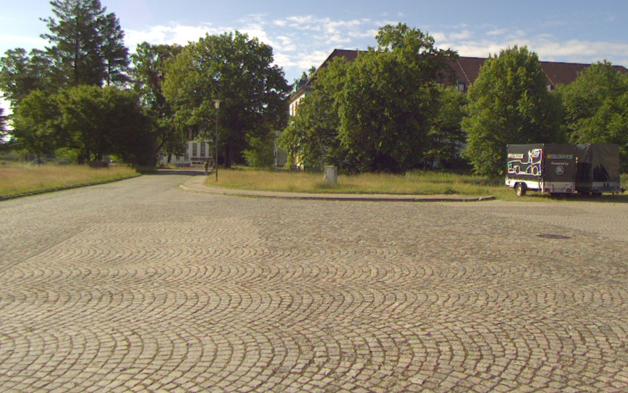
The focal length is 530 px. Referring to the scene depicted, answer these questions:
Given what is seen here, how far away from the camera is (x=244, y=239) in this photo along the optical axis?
9.93 meters

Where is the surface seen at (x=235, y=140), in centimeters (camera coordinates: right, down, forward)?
(-1040, -709, 7044)

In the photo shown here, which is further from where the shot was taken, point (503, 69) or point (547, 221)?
point (503, 69)

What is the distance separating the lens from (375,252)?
8.94m

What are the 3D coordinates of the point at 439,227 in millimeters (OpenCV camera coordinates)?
(2848, 663, 12093)

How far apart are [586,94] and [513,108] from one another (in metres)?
25.5

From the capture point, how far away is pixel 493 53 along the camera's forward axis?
170ft

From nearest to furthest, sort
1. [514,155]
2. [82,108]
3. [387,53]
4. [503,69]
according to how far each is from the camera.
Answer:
[514,155] < [387,53] < [503,69] < [82,108]

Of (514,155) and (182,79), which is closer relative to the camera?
(514,155)

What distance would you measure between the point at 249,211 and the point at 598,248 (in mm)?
8905

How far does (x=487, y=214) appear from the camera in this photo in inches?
582

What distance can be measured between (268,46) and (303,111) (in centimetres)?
2608

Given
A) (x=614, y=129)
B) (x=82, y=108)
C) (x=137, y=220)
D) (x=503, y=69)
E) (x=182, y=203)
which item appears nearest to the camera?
(x=137, y=220)

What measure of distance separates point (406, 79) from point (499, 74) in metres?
10.5

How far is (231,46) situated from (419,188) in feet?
164

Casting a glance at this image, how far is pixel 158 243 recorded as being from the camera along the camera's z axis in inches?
370

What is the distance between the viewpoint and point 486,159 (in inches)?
1940

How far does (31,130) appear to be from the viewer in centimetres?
7131

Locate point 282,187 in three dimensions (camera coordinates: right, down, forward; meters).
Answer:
(-1.54, -0.45, 26.56)

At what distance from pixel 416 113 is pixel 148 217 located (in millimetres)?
31667

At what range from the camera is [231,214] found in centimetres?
1425

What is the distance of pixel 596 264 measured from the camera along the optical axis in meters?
7.83
